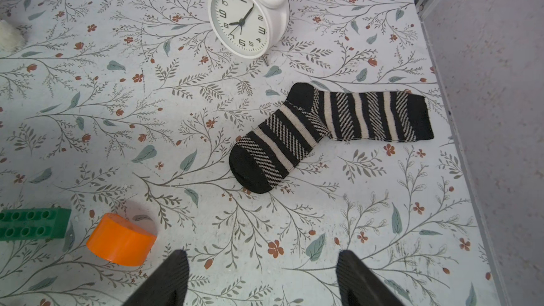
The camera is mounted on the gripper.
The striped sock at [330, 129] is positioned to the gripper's right.
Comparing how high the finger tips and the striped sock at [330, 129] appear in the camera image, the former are lower.
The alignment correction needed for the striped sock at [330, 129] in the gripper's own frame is 10 centimeters right and 3 centimeters down.
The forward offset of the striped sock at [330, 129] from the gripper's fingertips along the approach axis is 22 centimeters.
